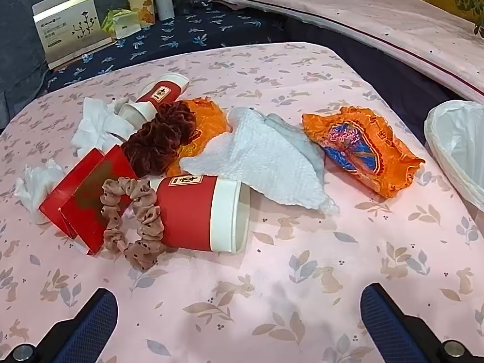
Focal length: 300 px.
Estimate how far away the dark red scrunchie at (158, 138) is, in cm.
30.7
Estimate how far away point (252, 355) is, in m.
0.17
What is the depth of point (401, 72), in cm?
58.1
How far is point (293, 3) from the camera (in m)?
0.64
